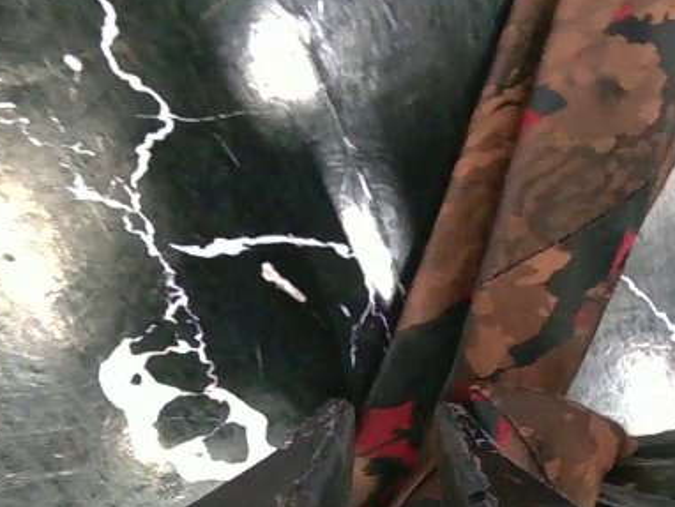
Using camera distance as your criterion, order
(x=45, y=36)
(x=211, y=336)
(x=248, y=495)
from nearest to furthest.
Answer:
(x=248, y=495)
(x=45, y=36)
(x=211, y=336)

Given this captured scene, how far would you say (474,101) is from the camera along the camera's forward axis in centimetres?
13.5

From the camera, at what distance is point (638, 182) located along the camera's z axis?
132 mm

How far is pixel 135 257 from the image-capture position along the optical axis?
0.130m

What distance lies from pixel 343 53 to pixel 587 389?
9.8 centimetres

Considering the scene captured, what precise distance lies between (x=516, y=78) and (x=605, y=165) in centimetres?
2.3

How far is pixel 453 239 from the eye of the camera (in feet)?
0.443

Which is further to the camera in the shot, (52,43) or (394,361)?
(394,361)

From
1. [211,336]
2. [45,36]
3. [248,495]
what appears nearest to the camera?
[248,495]

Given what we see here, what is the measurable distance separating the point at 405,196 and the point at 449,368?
0.036m

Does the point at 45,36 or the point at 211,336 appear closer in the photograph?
the point at 45,36

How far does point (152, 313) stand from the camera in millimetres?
134

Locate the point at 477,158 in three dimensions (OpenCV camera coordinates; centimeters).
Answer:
(2.7, -1.8, 13.2)

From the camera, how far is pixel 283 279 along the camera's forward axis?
138 millimetres

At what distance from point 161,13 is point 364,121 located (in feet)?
0.127

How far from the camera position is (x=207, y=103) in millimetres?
125

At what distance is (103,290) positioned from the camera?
0.430 ft

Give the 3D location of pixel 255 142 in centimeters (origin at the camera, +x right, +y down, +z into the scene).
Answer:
(-1.5, -2.0, 12.9)

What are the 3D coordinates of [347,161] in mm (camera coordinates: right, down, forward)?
(2, -17, 133)

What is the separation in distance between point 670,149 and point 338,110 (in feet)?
0.218

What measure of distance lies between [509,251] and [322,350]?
0.044 m

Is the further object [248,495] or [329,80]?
[329,80]

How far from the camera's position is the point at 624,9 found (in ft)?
0.403
